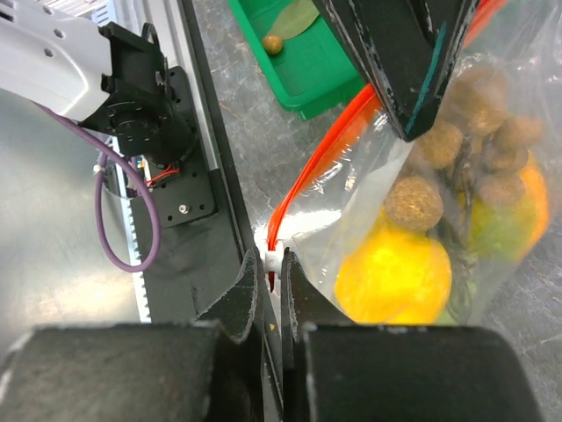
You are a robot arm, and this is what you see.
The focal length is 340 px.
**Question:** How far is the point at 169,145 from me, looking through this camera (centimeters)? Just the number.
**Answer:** 35.4

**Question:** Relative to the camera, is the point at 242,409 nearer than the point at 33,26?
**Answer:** Yes.

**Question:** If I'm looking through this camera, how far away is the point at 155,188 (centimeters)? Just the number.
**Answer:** 40.0

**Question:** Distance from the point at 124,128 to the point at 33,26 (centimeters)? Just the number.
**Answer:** 9.0

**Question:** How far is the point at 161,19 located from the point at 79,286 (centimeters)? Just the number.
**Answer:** 36.3

